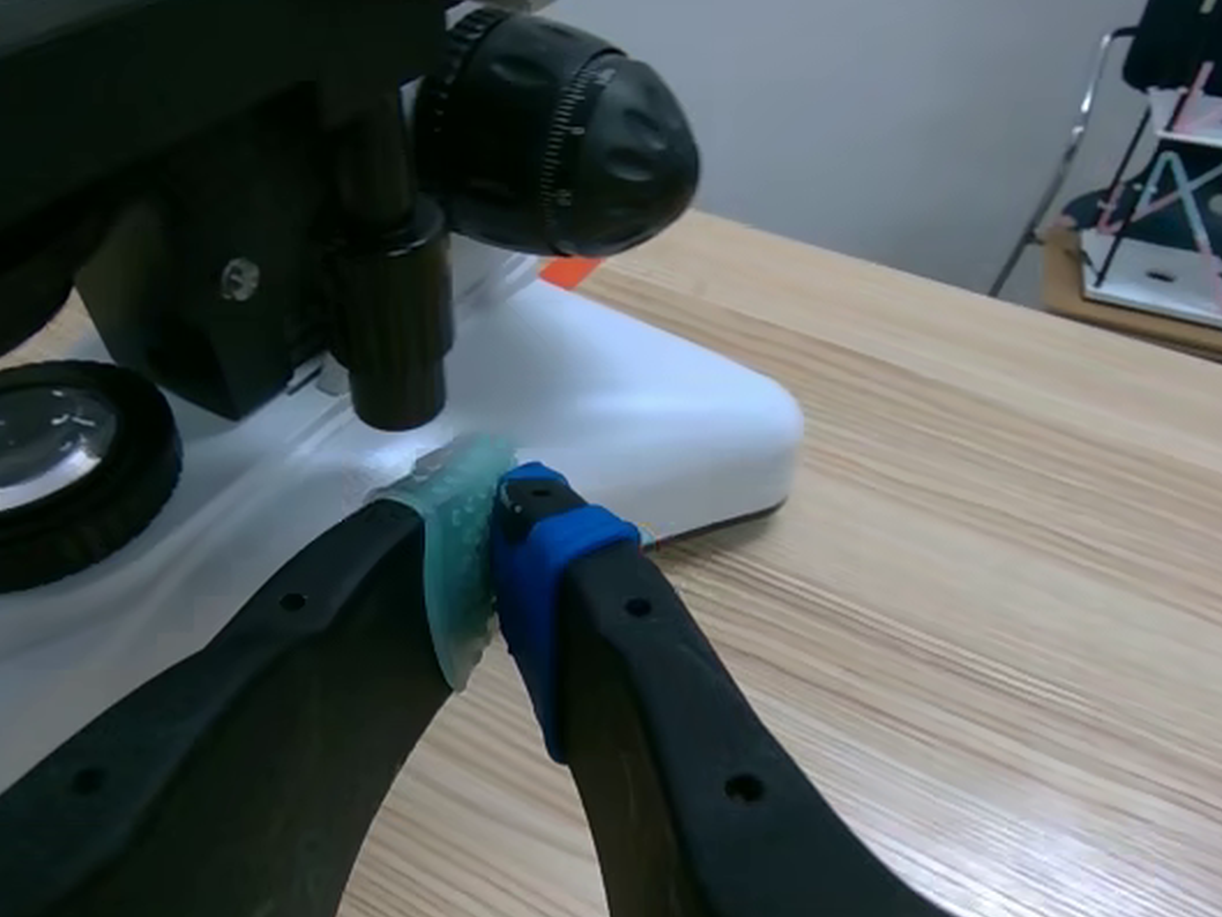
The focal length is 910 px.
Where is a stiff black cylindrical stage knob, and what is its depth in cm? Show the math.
Pixel: (391, 303)
Opposite edges: (325, 269), (447, 259)
Span in pixels = sqrt((447 - 325)^2 + (269 - 259)^2) = 122 px
True span: about 2.4 cm
Distance = focal length * true span / span in pixels = 910 * 2.4 / 122 = 17.9 cm
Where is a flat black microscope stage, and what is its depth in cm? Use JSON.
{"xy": [58, 26], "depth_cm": 10.4}
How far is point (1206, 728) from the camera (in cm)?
25.1
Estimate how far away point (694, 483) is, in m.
0.271
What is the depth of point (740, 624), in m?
0.273
